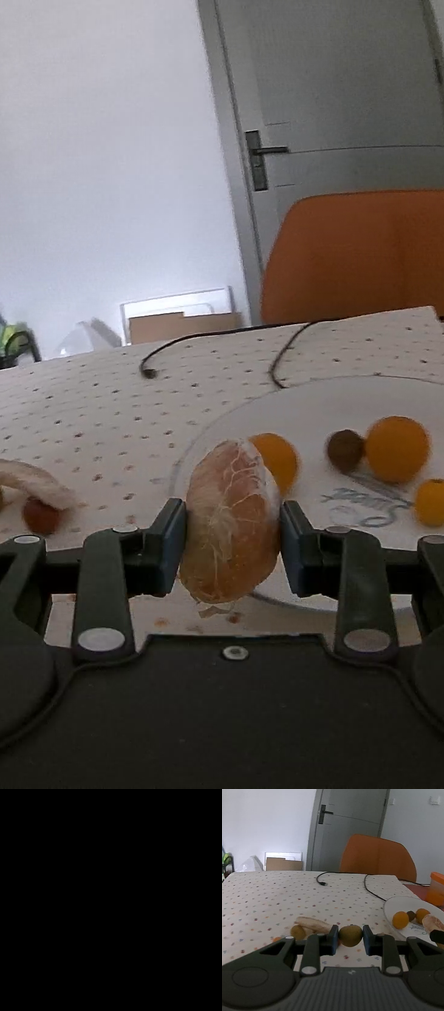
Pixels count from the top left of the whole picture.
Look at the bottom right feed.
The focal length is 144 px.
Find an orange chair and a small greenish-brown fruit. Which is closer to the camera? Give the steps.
Orange chair: at (378, 856), depth ≈ 80.9 cm
Small greenish-brown fruit: at (350, 935), depth ≈ 13.7 cm
Depths: 13.7 < 80.9
Closer to the camera: small greenish-brown fruit
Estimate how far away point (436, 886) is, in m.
0.462
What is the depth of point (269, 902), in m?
0.313
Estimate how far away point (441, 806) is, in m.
0.813
